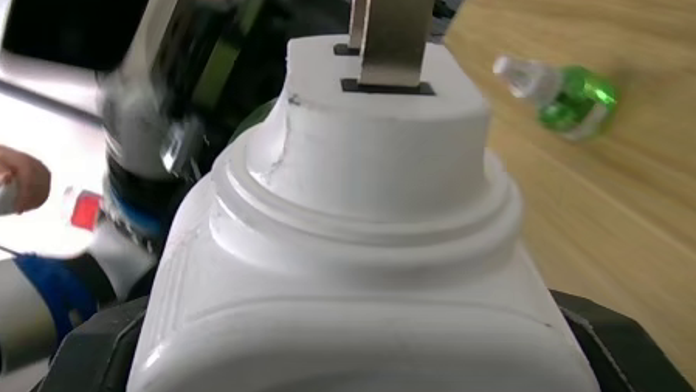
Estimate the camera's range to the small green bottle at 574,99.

roughly 39.5 cm

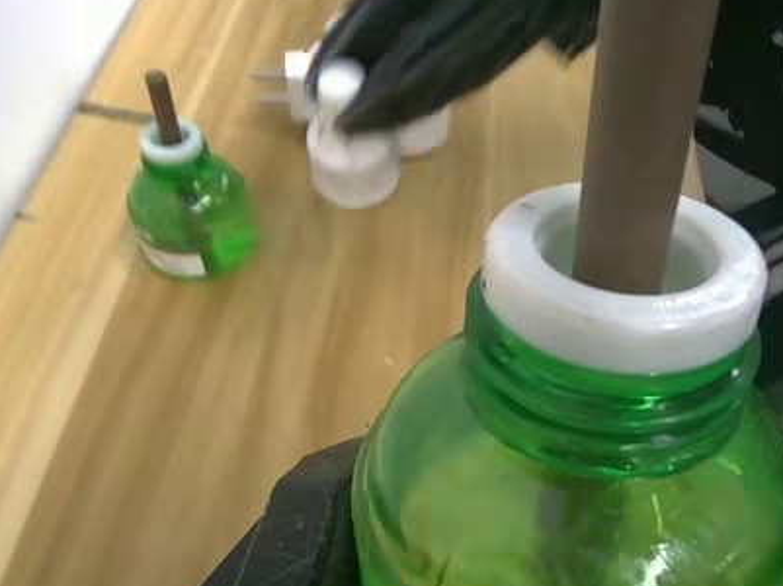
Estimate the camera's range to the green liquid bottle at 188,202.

roughly 26.3 cm

